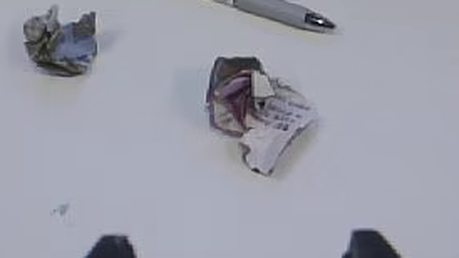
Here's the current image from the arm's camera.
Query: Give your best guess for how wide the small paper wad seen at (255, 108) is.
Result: roughly 4.8 centimeters
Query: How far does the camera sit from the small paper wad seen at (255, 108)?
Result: I'd say 38.9 centimeters.
